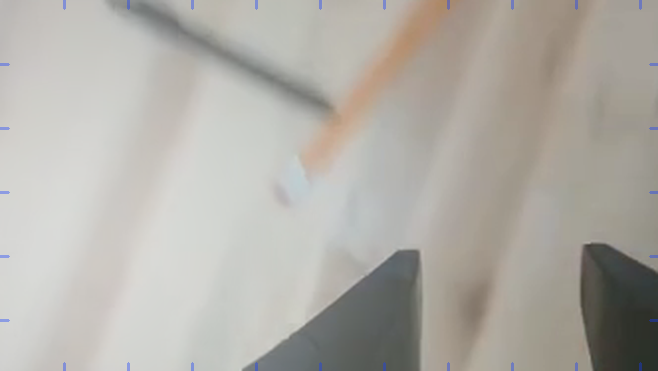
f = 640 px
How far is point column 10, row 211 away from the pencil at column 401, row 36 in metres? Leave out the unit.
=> 0.225
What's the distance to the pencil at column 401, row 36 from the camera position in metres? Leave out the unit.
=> 0.316
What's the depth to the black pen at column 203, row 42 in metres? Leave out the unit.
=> 0.345
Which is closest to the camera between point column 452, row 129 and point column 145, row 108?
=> point column 452, row 129
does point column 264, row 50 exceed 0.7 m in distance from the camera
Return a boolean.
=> False
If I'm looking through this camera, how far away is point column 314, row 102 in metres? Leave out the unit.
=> 0.324
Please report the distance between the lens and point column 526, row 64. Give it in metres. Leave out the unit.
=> 0.298
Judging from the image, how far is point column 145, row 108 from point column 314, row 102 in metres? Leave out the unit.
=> 0.092
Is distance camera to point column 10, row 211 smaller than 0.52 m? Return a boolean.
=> True
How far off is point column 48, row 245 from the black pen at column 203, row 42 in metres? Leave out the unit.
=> 0.132
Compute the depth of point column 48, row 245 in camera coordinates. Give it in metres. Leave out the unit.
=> 0.361
